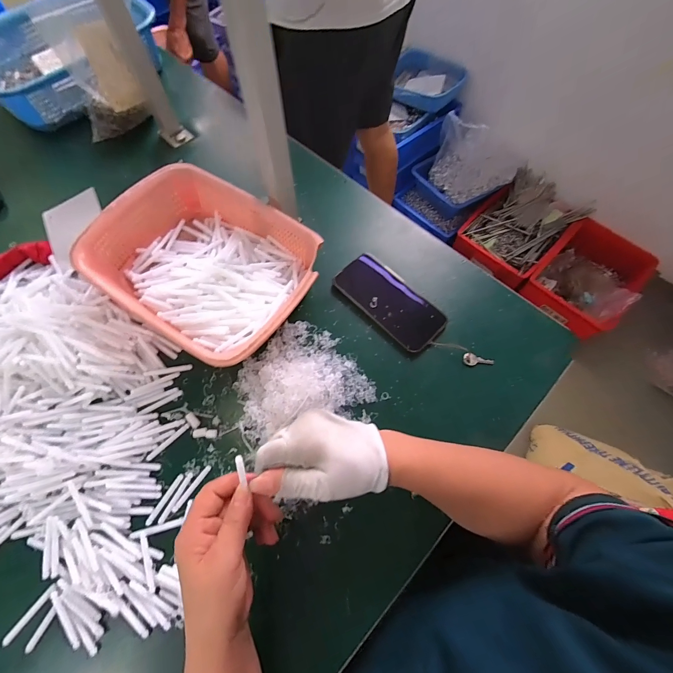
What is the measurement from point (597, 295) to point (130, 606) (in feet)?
4.782

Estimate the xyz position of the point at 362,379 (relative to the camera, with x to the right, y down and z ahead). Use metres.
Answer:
(0.034, 0.055, 0.431)

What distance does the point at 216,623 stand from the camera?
255 mm

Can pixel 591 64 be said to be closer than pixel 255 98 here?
No

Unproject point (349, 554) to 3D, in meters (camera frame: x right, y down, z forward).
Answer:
(0.014, 0.235, 0.360)

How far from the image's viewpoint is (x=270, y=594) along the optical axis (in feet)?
1.142

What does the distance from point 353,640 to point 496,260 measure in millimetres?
1144

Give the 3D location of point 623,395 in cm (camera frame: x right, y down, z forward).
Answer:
(105.5, 21.7, 122.6)

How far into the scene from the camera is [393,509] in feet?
1.215

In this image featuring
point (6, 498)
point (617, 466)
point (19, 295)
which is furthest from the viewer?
point (617, 466)

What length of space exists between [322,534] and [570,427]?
151.2 centimetres

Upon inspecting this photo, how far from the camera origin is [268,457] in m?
0.283

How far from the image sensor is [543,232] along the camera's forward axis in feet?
3.842

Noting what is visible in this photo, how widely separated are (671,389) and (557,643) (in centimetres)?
128.6

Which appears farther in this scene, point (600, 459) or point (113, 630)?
point (600, 459)

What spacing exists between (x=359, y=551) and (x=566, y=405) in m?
1.453

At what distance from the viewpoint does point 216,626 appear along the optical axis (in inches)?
10.06

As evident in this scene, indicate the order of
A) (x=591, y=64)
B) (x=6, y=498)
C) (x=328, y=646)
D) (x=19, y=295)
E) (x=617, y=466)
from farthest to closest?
(x=591, y=64), (x=617, y=466), (x=19, y=295), (x=6, y=498), (x=328, y=646)

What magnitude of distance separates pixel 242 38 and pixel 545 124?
131.9 centimetres

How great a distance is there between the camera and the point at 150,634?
33.1cm

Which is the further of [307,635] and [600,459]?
[600,459]

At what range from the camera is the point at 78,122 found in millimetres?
626

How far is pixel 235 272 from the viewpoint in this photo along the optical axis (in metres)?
0.451
